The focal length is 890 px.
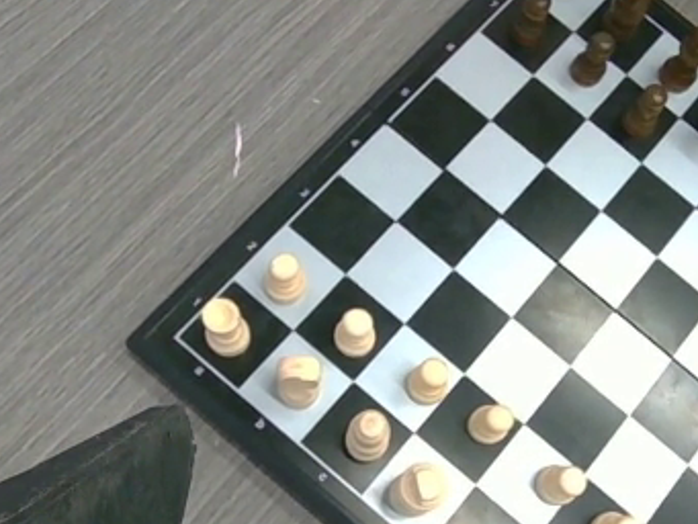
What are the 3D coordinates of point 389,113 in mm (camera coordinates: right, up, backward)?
(19, 64, -392)

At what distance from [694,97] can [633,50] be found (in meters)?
0.036

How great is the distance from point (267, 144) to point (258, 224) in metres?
0.046

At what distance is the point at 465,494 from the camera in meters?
0.340

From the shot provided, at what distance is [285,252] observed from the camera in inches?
14.56

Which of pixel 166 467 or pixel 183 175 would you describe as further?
pixel 183 175

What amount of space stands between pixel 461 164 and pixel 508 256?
4.6 centimetres

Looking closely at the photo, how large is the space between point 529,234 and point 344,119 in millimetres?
100

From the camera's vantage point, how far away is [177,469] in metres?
0.145

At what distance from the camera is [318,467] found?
34.2cm

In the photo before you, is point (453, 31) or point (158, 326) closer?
point (158, 326)

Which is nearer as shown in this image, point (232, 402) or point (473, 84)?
point (232, 402)

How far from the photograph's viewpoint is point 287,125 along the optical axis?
0.406 meters

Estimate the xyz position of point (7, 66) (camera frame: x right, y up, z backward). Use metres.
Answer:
(-0.146, 0.084, -0.410)

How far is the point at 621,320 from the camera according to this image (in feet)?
1.196

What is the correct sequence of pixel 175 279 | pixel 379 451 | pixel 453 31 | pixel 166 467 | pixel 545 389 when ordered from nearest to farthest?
pixel 166 467, pixel 379 451, pixel 545 389, pixel 175 279, pixel 453 31

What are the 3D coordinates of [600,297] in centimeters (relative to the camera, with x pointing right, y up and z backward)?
(10.8, -1.5, -36.8)

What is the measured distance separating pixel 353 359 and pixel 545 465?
0.289 ft

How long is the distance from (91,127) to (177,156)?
0.038 metres

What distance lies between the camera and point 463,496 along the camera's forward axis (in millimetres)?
339

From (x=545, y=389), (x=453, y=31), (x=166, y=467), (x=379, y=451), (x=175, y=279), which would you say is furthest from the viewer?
(x=453, y=31)

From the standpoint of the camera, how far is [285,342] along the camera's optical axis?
35.7cm

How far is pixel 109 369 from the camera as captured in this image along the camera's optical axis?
0.368m
